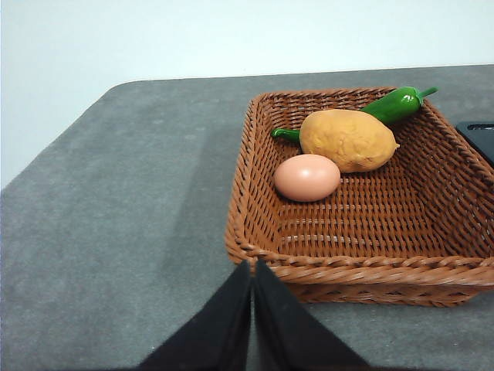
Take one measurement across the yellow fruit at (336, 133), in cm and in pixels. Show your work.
Actual span ≈ 9.0 cm
Endpoints: (306, 117), (388, 160)
Apparent span = √((388 - 306)² + (160 - 117)²) = 93 px
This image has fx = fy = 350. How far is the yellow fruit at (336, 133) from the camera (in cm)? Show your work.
Distance = focal length · actual span / apparent span = 350 · 9.0 / 93 = 33.9 cm
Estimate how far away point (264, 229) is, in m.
0.270
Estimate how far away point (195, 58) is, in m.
0.689
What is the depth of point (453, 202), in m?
0.283
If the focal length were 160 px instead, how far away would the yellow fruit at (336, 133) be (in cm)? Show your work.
Distance = focal length · actual span / apparent span = 160 · 9.0 / 93 = 15.5 cm
